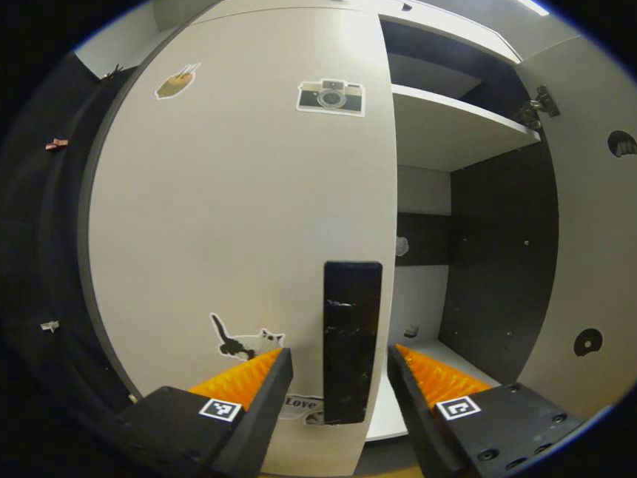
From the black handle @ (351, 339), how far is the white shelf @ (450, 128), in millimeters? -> 286
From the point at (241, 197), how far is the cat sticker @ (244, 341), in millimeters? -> 108
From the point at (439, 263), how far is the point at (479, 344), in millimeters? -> 208
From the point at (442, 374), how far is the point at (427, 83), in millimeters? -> 468
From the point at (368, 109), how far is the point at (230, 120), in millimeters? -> 96
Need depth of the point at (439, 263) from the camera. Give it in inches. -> 17.3
